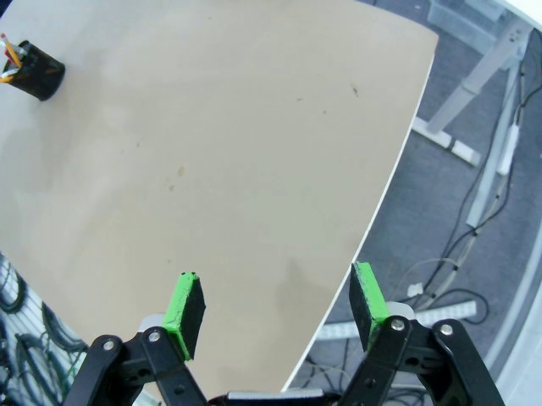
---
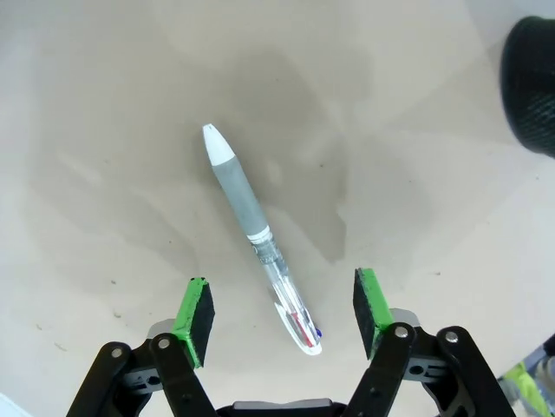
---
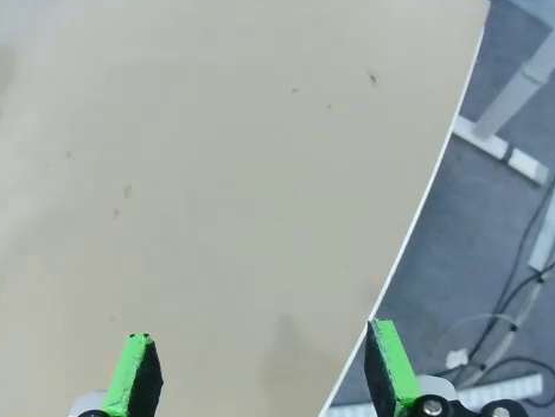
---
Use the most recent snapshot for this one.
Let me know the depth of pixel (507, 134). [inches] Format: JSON {"result_in": 49.4}
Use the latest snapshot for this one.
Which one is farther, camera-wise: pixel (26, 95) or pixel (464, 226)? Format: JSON {"result": "pixel (464, 226)"}
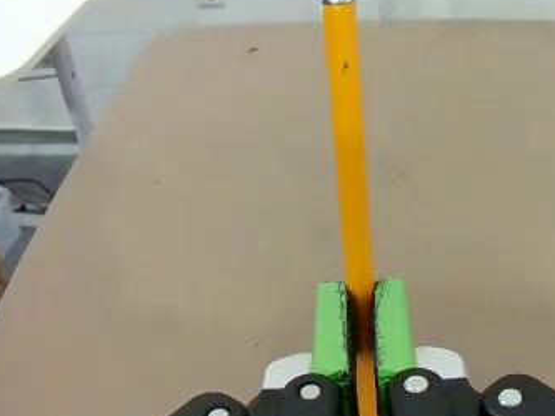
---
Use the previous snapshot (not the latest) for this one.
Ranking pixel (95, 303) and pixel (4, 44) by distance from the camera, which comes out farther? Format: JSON {"result": "pixel (4, 44)"}
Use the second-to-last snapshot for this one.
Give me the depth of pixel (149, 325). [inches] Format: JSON {"result_in": 13.0}
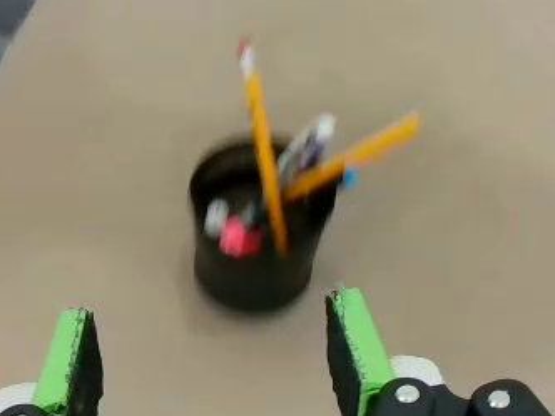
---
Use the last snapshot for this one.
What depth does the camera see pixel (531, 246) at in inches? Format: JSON {"result_in": 17.8}
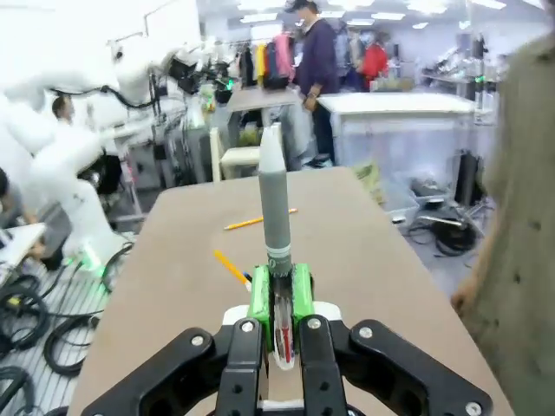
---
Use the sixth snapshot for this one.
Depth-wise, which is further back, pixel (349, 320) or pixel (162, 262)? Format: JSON {"result": "pixel (162, 262)"}
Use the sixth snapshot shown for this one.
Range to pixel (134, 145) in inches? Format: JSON {"result_in": 111.6}
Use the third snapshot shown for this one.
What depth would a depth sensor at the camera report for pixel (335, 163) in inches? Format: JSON {"result_in": 13.3}
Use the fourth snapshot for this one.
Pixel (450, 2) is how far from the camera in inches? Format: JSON {"result_in": 59.9}
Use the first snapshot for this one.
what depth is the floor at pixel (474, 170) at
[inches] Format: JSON {"result_in": 45.4}
